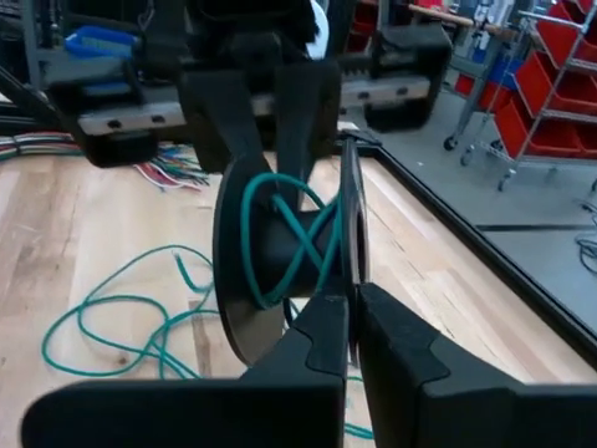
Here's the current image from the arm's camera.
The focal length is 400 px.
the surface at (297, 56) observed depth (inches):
7.6
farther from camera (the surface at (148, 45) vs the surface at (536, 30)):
surface at (536, 30)
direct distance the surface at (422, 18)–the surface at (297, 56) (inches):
159.9
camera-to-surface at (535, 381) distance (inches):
13.5
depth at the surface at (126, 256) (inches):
15.0
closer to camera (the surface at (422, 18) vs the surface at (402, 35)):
surface at (402, 35)
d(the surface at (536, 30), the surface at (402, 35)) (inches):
122.7
